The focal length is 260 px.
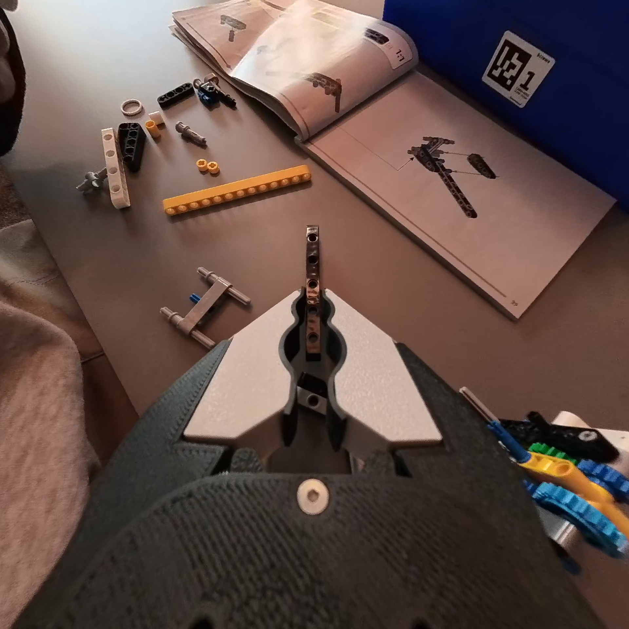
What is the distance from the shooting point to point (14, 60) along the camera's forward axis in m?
0.152

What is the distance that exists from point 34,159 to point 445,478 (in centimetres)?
30.8

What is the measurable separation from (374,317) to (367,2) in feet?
1.046

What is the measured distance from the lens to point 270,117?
8.24 inches

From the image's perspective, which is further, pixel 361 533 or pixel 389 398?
pixel 389 398

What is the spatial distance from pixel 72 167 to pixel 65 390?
0.166 meters

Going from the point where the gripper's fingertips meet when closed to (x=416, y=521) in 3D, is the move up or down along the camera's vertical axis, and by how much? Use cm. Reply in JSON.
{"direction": "down", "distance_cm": 5.1}

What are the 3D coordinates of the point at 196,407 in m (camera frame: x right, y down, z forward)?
(-0.032, 0.025, 0.071)

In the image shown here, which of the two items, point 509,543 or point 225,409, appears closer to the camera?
point 509,543

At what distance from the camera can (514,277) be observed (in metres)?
0.165

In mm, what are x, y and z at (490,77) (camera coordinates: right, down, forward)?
(133, -179, 199)

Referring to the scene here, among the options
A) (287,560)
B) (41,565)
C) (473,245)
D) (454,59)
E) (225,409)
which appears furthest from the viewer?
(454,59)

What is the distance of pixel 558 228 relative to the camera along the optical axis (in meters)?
0.177

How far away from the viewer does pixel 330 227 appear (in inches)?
7.05

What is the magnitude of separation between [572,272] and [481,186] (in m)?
0.082

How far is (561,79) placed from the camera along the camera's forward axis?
170 millimetres

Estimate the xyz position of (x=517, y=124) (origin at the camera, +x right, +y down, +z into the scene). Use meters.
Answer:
(0.157, -0.147, 0.205)

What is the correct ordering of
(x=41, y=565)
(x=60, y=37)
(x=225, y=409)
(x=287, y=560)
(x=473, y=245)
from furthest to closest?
1. (x=60, y=37)
2. (x=473, y=245)
3. (x=41, y=565)
4. (x=225, y=409)
5. (x=287, y=560)

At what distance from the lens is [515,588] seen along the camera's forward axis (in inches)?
1.57

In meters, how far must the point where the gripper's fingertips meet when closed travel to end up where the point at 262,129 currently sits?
0.146

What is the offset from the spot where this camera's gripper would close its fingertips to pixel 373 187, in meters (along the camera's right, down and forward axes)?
(0.042, -0.075, 0.034)

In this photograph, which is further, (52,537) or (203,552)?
(52,537)

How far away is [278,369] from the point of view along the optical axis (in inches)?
3.27

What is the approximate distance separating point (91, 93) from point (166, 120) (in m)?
0.071

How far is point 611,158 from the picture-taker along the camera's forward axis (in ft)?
0.570

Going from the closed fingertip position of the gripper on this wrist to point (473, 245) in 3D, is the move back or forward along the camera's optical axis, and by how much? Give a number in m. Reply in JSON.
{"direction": "forward", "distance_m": 0.020}

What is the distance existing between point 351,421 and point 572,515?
7.9 cm
